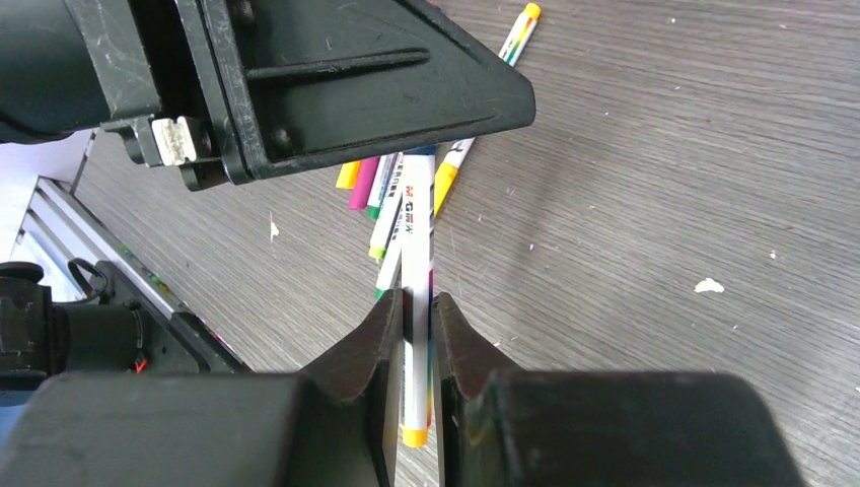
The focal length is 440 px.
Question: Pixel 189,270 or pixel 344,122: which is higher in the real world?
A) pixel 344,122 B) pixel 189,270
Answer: A

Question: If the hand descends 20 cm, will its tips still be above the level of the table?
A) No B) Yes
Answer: A

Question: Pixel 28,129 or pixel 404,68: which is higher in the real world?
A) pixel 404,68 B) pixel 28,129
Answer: B

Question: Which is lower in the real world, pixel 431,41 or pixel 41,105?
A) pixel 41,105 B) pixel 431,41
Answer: B

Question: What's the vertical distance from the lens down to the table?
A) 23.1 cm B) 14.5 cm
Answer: A

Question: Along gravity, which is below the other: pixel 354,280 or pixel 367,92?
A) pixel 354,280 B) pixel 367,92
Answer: A

